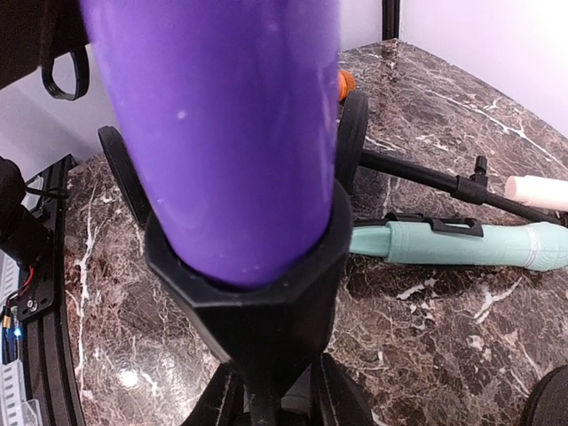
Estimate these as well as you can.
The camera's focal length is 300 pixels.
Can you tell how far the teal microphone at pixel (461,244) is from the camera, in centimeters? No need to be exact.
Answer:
20 cm
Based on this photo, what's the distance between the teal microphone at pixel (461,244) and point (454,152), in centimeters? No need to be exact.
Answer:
18 cm
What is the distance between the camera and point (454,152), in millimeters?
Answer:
322 mm
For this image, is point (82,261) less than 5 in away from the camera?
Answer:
no
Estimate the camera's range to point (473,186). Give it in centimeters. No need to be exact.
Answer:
23 cm
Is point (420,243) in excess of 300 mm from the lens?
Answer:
no
